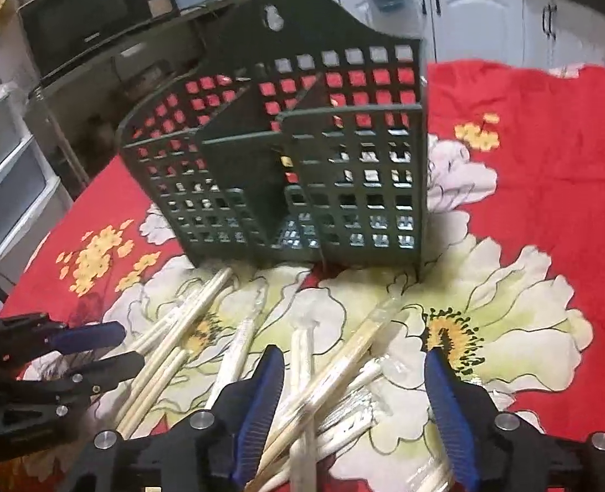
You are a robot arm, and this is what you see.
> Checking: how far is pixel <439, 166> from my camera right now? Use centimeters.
About 24.5 centimeters.
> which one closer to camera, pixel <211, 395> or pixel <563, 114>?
Pixel <211, 395>.
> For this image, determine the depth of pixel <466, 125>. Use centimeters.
About 28.1 centimeters.
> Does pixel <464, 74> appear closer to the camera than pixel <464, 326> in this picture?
No.
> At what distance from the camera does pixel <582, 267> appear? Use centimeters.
About 15.0 centimeters.
